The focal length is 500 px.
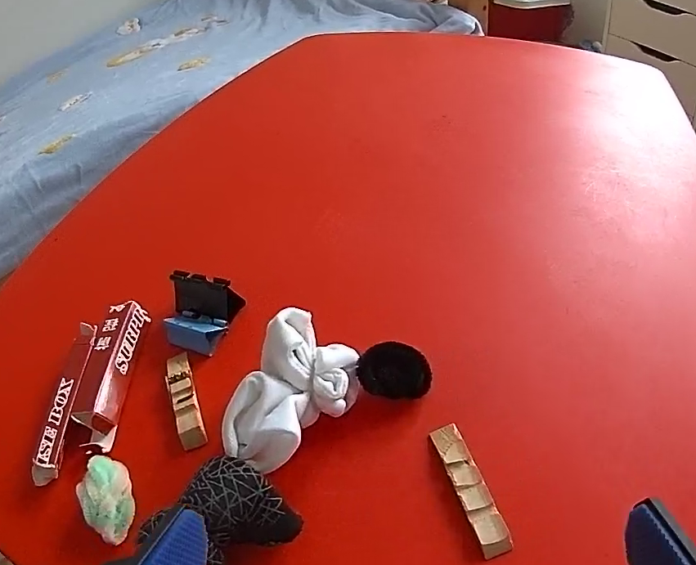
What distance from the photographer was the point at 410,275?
0.279 meters

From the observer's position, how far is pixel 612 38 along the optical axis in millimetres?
1200

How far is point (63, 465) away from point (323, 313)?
161 mm

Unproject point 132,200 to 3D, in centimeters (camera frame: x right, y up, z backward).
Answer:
(-18.3, 7.4, -39.8)

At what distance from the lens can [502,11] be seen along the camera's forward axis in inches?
64.87

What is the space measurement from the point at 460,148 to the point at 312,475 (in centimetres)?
28.4

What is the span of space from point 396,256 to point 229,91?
1.264 ft

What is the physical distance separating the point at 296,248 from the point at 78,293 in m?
0.159

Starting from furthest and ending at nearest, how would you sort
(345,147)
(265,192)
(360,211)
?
(345,147) > (265,192) > (360,211)

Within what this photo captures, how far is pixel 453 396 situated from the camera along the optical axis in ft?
0.713

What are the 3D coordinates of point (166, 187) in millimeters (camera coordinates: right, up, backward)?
(-153, 83, -403)

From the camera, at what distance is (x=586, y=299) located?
0.818 ft

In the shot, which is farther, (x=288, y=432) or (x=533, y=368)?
(x=533, y=368)

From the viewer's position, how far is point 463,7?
2.857ft

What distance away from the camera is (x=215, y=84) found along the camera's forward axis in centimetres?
73.4

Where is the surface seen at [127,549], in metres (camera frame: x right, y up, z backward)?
(-0.100, -0.109, -0.180)

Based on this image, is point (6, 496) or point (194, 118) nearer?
point (6, 496)

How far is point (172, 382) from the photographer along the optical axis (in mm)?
237

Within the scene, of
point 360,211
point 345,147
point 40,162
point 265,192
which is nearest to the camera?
point 360,211

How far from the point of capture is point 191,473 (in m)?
0.205

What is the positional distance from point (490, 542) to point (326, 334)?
131mm

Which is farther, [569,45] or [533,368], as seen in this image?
[569,45]

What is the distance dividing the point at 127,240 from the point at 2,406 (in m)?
0.152
